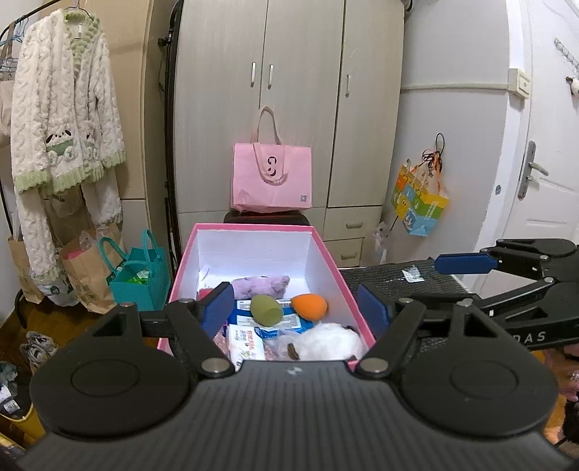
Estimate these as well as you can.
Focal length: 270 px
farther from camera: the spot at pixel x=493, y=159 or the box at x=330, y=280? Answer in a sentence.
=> Between the spot at pixel x=493, y=159 and the box at x=330, y=280, the one lying at greater depth is the spot at pixel x=493, y=159.
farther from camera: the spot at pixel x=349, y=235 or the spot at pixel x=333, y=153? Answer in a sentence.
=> Between the spot at pixel x=349, y=235 and the spot at pixel x=333, y=153, the one lying at greater depth is the spot at pixel x=349, y=235.
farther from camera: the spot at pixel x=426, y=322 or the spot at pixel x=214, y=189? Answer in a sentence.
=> Between the spot at pixel x=426, y=322 and the spot at pixel x=214, y=189, the one lying at greater depth is the spot at pixel x=214, y=189.
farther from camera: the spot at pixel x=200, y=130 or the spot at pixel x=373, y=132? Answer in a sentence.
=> Between the spot at pixel x=200, y=130 and the spot at pixel x=373, y=132, the one lying at greater depth is the spot at pixel x=373, y=132.
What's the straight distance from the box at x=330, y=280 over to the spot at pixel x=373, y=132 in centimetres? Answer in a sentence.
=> The straight-line distance between the box at x=330, y=280 and the spot at pixel x=373, y=132 is 105.4 centimetres.
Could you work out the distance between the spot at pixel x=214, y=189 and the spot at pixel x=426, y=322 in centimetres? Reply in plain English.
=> Straight-line distance, the spot at pixel x=214, y=189 to the spot at pixel x=426, y=322: 111.4 centimetres.
